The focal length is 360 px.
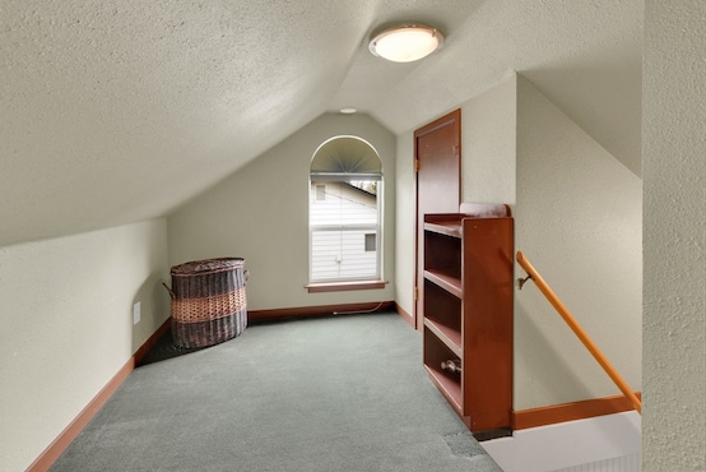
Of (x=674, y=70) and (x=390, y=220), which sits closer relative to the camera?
(x=674, y=70)

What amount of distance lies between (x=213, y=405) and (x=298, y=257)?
5.54 ft

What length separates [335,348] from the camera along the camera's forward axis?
107 inches

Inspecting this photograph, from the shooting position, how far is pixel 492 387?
1.76 metres

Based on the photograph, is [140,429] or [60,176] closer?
[60,176]

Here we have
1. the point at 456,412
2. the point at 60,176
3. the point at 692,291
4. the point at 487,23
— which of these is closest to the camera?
the point at 692,291

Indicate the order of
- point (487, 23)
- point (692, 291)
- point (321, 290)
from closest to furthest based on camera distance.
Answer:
point (692, 291) < point (487, 23) < point (321, 290)

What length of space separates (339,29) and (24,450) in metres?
1.98

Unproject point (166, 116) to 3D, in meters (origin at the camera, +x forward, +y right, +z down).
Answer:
(1.13, -0.57, -0.37)

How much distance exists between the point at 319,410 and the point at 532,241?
54.3 inches

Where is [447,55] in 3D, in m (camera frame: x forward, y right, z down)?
(1.93, 0.51, -0.96)

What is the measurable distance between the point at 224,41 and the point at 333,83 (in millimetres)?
1465

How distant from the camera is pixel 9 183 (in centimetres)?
89

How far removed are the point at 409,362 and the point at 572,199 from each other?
1.43 metres

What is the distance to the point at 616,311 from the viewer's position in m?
1.90

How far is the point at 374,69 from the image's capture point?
227 cm

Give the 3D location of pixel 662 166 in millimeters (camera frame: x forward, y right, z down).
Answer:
(677, 582, -130)

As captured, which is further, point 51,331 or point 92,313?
point 92,313

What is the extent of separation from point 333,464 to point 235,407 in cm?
70

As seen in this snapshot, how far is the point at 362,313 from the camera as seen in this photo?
11.7ft

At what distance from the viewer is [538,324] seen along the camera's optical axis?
1789mm

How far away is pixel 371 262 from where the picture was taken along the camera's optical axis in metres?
3.71

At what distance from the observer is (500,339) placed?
176cm
